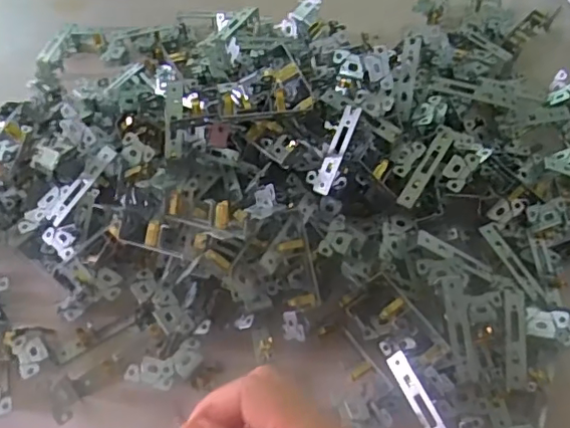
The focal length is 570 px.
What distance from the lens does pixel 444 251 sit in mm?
409

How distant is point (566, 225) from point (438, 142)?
0.118 m

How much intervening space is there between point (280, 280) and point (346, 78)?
0.536 ft

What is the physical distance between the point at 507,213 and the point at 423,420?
0.586 ft

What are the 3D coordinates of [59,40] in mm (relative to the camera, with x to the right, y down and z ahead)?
(-241, -186, 624)

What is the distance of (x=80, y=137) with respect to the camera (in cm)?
43.2

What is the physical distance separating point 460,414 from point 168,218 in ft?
0.788

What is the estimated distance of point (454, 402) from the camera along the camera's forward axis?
367 mm

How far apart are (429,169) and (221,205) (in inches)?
6.49

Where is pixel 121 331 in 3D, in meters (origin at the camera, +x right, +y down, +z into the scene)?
(-0.122, 0.087, 0.433)

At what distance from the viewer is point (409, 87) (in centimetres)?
45.5

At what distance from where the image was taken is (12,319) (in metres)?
0.447

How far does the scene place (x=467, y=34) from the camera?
2.020 feet

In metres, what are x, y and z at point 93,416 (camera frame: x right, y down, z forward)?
(-0.129, 0.136, 0.391)

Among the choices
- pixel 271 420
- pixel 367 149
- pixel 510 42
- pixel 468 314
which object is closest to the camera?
pixel 271 420

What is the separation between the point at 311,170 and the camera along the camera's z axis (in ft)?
1.440

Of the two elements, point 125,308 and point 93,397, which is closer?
point 93,397

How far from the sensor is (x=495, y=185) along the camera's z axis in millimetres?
474

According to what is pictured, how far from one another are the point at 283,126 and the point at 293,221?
0.088m

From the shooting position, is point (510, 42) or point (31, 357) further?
point (510, 42)

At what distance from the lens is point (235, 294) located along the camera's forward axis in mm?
406

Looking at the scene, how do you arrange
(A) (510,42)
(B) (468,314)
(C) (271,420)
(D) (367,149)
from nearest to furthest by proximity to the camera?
(C) (271,420), (B) (468,314), (D) (367,149), (A) (510,42)
